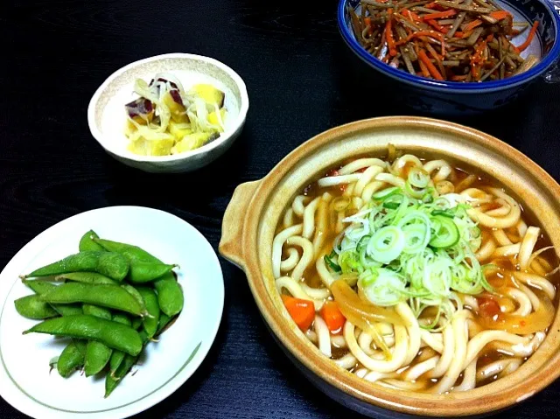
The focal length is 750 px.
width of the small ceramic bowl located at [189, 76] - 12 cm
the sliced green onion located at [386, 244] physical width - 2 cm
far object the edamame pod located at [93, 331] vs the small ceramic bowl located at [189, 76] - The small ceramic bowl
